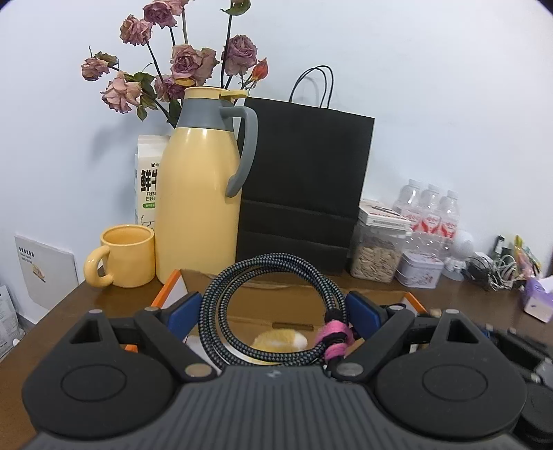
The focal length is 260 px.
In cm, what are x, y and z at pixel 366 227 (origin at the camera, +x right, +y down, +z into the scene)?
(17.8, -0.8, 48.0)

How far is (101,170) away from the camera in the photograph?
1.934 feet

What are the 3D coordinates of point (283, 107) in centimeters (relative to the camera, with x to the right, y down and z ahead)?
(1.7, -23.3, 44.8)

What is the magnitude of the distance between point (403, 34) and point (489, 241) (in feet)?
2.167

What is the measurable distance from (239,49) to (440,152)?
53.5 cm

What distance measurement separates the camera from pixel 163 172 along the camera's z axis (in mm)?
342

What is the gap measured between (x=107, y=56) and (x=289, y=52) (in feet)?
1.325

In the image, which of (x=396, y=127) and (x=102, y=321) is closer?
(x=102, y=321)

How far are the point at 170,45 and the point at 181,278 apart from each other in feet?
1.862

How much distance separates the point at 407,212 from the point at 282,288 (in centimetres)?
39.4

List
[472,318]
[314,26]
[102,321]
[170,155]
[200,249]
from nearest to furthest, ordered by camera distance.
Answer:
[102,321] < [170,155] < [200,249] < [472,318] < [314,26]

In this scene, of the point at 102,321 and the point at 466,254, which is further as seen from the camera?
the point at 466,254

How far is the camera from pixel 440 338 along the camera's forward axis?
0.222 feet

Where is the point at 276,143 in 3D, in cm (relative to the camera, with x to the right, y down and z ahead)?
(0.3, -16.5, 46.6)

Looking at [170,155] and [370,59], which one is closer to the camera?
[170,155]

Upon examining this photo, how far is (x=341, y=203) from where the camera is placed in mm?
481

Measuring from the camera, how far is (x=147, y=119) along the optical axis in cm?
54.8

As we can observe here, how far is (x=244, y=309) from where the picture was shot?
335mm

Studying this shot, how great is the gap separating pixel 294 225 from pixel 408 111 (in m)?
0.400

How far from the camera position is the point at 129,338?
3.21 inches

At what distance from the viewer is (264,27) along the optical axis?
1.542 feet

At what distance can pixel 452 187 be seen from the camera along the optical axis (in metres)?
0.571

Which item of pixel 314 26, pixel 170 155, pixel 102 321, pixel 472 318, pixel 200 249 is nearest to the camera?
pixel 102 321
